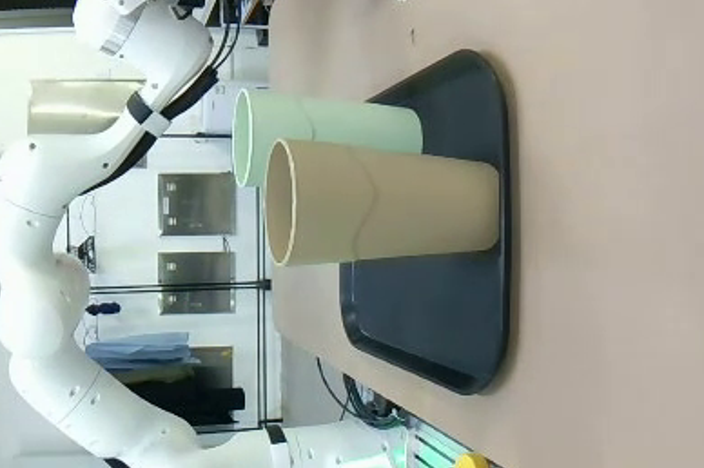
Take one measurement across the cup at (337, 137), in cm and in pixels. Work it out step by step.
True size ≈ 17.0 cm
Edge pixels: (233, 137), (421, 137)
Apparent size = 421 - 233 = 188 px
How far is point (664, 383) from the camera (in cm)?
29.8
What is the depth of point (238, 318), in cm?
456.5
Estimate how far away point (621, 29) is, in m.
0.307
